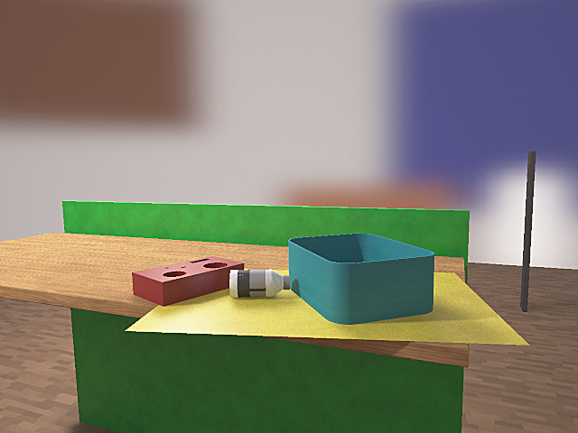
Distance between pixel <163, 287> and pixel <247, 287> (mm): 159
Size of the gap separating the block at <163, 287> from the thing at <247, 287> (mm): 34
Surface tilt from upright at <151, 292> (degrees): 0
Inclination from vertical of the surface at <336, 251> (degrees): 0
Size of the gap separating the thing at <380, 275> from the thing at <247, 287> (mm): 11
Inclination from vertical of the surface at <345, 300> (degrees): 0
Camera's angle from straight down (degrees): 83
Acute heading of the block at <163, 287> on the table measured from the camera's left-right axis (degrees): 47
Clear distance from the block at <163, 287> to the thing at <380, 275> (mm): 105
